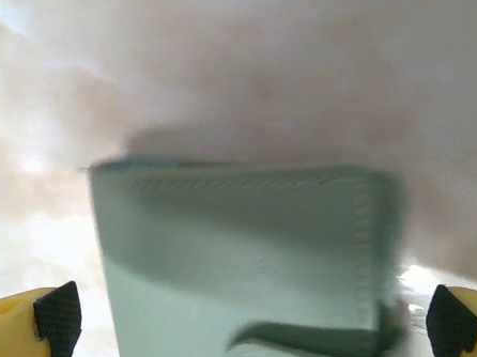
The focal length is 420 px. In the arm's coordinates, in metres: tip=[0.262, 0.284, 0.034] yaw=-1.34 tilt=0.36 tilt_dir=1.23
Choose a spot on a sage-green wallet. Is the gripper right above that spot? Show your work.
Sage-green wallet: at (251, 273)
Where the gripper would land: (251, 307)
Offset right in the picture ≈ 0.000 m
Offset up in the picture ≈ 0.008 m
Picture right, in the arm's axes = (cos(yaw), sin(yaw)) = (cos(-1.34), sin(-1.34)) = (0.229, -0.973)
Picture up, in the arm's axes = (-sin(yaw), cos(yaw)) = (0.973, 0.229)
Move = offset right × picture right + offset up × picture up = 0.000 × (0.229, -0.973) + 0.008 × (0.973, 0.229) = (0.008, 0.002) m
Goal = tip + move = (0.262, 0.284) + (0.008, 0.002) = (0.270, 0.286) m
Distance to move = √(0.008² + 0.002²) = 0.008 m
Lined up (within 0.02 m)? 0.008 < 0.02, so yes
